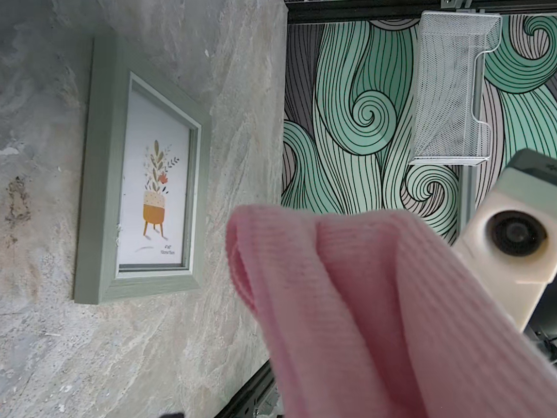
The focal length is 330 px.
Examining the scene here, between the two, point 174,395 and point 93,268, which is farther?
point 174,395

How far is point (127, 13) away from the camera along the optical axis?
0.328 metres

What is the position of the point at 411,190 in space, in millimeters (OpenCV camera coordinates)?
(309, -41, 715)

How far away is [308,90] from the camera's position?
0.790m

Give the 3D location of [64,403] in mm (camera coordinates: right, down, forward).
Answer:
(-153, 135, 261)

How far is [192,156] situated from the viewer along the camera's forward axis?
0.395 meters

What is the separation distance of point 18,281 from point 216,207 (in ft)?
0.823

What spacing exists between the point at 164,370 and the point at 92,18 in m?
0.307

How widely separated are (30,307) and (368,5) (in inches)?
30.46

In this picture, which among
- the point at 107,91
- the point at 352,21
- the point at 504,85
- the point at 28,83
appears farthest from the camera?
the point at 352,21

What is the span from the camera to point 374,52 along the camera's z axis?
74.8cm

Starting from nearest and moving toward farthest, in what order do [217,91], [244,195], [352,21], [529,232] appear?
[529,232], [217,91], [244,195], [352,21]

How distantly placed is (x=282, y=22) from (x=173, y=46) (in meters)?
0.431

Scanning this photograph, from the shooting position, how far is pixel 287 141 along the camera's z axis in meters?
0.802

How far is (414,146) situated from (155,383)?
60.6 cm

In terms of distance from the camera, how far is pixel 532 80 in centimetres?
63.0

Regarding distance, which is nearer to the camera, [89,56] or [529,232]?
[529,232]

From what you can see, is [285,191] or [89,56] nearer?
[89,56]

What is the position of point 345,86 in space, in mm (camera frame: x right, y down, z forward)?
(161, -264, 766)

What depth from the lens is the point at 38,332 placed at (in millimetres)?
246

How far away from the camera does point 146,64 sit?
31.8 cm

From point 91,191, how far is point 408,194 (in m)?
0.620

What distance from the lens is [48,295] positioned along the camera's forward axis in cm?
25.3
